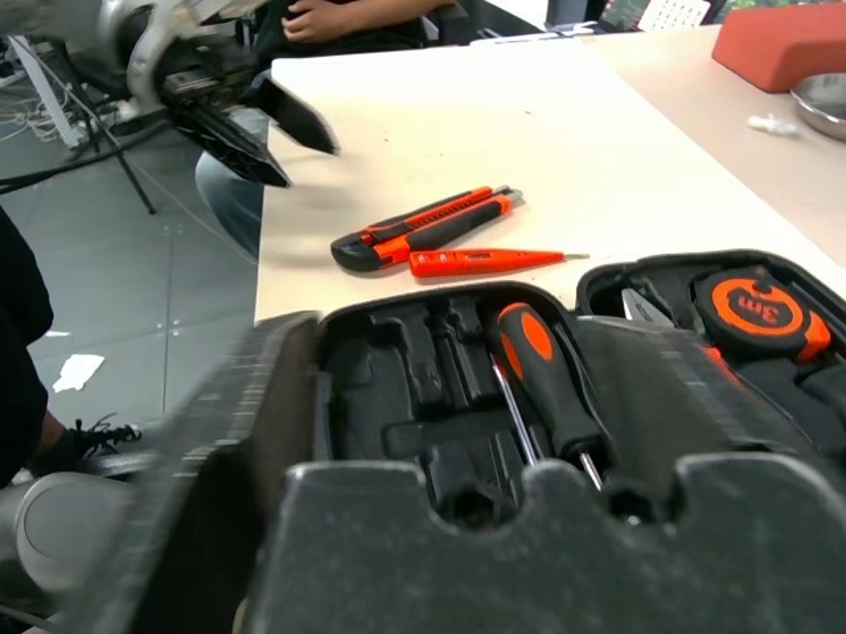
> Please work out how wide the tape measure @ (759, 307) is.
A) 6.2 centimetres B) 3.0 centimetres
A
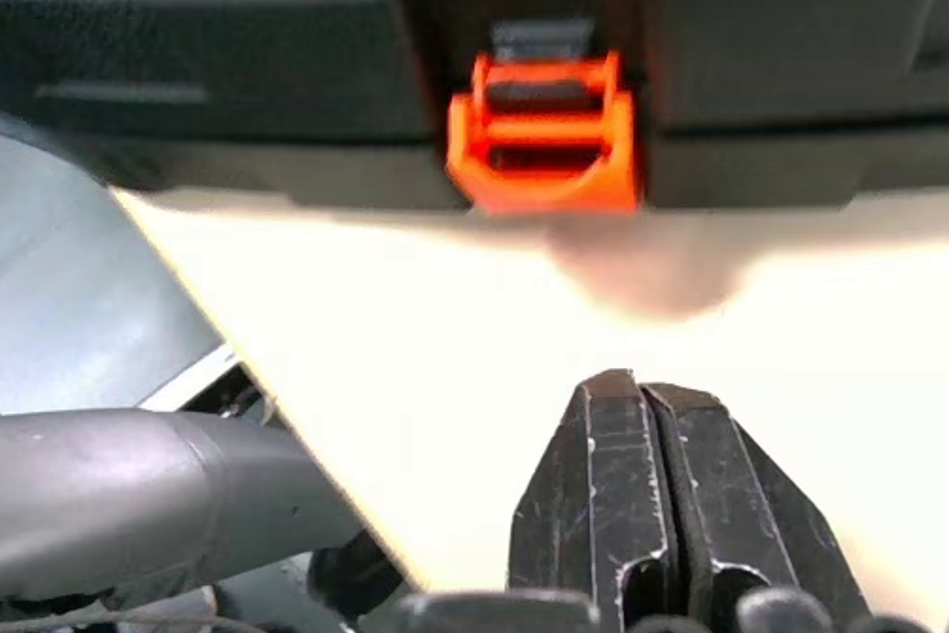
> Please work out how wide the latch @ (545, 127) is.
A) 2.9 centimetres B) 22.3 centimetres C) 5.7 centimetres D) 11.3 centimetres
A
